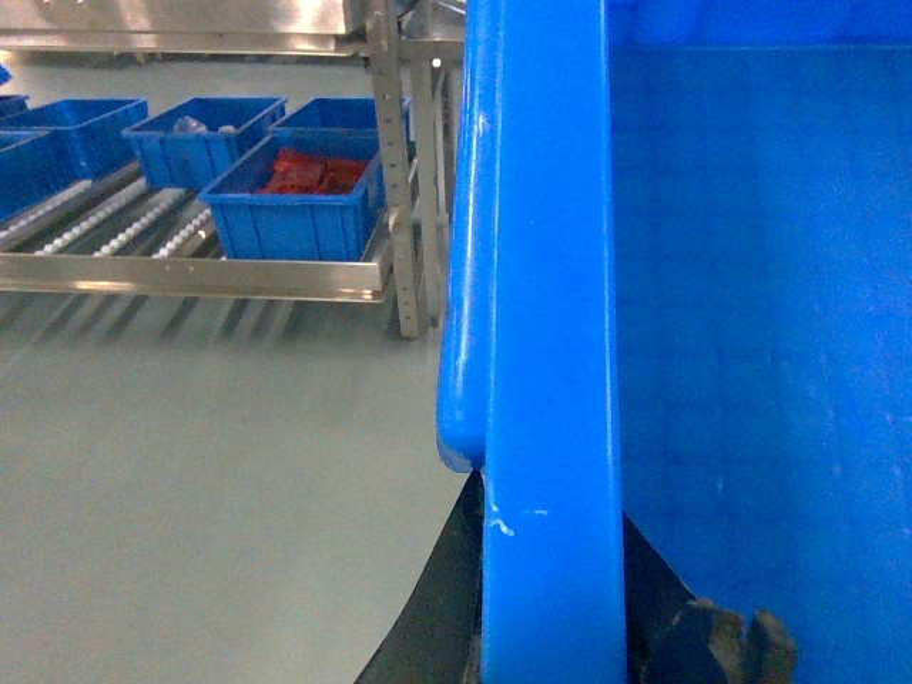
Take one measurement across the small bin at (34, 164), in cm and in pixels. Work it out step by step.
True span ~ 19.9 cm
Endpoints: (34, 133), (34, 203)
Span in pixels = 203 - 133 = 70 px
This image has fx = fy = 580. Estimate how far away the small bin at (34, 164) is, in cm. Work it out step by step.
Distance = focal length * true span / span in pixels = 580 * 19.9 / 70 = 164.9 cm
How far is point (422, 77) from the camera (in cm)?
120.8
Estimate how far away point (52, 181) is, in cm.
164.0
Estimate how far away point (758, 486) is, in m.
0.214
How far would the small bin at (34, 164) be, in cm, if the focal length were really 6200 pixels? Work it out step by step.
Distance = focal length * true span / span in pixels = 6200 * 19.9 / 70 = 1762.6 cm
